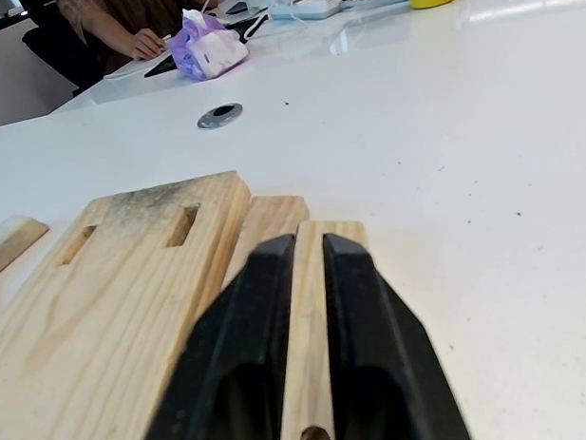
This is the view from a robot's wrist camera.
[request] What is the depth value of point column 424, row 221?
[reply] 15.6 cm
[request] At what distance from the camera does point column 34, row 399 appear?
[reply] 12.0 cm
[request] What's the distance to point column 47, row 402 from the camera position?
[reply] 11.8 cm
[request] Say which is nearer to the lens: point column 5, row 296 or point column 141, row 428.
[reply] point column 141, row 428
